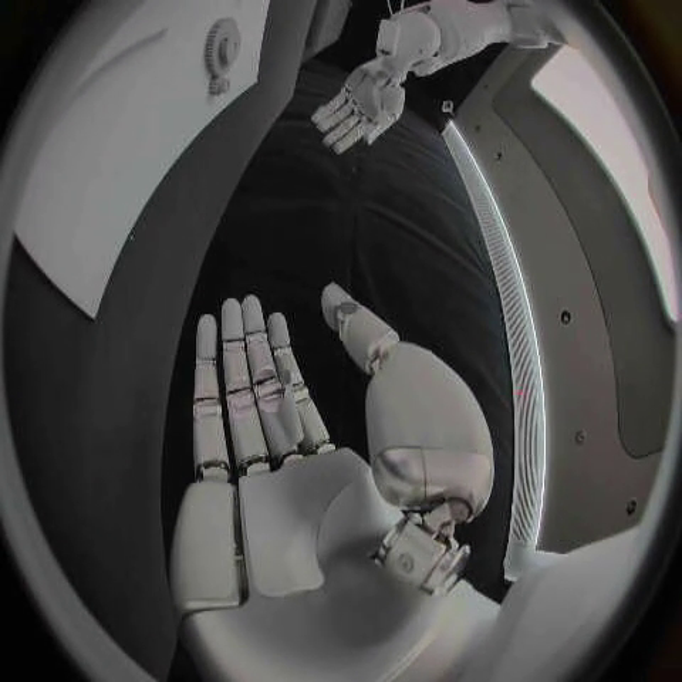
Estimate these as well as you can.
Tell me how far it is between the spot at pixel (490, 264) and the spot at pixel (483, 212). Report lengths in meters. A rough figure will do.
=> 0.46 m.
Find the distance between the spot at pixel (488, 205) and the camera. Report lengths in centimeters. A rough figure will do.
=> 122 cm.
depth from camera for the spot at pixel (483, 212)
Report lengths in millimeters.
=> 1246 mm.
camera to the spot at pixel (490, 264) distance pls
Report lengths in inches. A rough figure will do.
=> 45 in.
